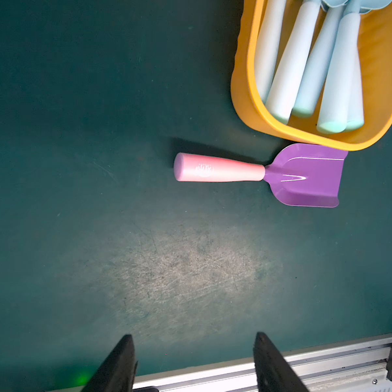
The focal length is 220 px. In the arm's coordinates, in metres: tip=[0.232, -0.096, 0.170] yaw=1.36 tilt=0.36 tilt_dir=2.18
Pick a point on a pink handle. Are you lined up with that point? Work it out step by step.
Pink handle: pixel (258, 173)
Where the gripper would land: (160, 223)
Error right in the image ≈ 0.108 m
Error up in the image ≈ 0.051 m
Image right, in the arm's axes = (cos(yaw), sin(yaw)) = (cos(1.36), sin(1.36)) = (0.209, 0.978)
Image up, in the arm's axes = (-sin(yaw), cos(yaw)) = (-0.978, 0.209)
Move = error right · image right + error up · image up = 0.108 · (0.209, 0.978) + 0.051 · (-0.978, 0.209) = (-0.027, 0.116) m
Target = tip + move = (0.232, -0.096) + (-0.027, 0.116) = (0.205, 0.020) m
Distance to move = √((-0.027)² + 0.116²) = 0.119 m
Lined up (within 0.02 m)? 0.119 ≥ 0.02, so no
